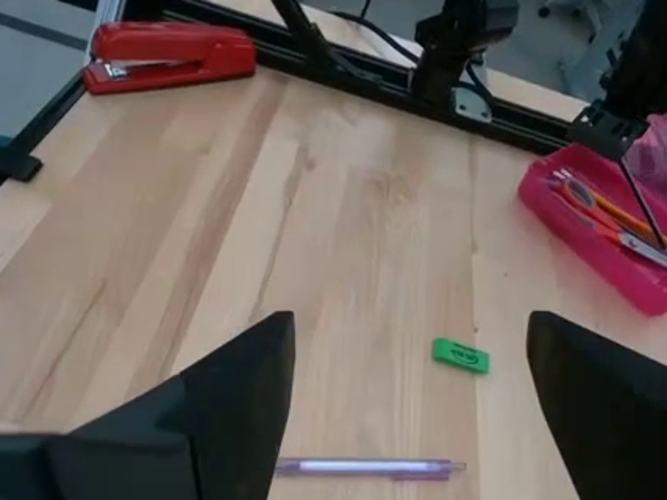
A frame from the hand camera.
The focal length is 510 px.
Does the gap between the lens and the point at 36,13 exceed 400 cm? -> no
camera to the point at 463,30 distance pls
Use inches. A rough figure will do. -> 21
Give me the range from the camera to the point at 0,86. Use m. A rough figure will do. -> 1.66
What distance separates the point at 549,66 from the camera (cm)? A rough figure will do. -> 270
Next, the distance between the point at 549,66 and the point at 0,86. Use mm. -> 2527
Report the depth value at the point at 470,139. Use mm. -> 633
